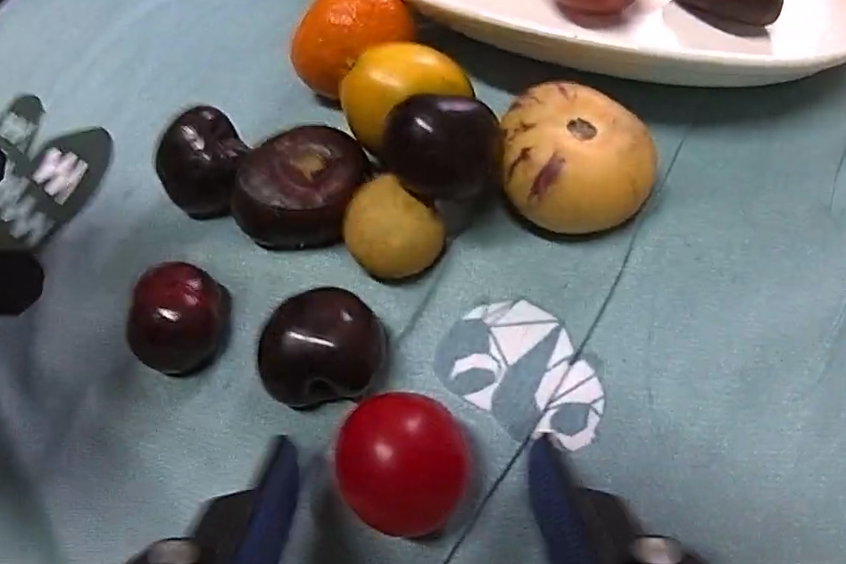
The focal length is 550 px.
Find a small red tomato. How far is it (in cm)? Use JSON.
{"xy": [402, 452], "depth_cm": 10.9}
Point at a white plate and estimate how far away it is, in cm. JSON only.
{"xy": [827, 21], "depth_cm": 16.3}
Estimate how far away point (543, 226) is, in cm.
14.6
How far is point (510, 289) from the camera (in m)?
0.147
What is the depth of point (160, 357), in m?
0.140
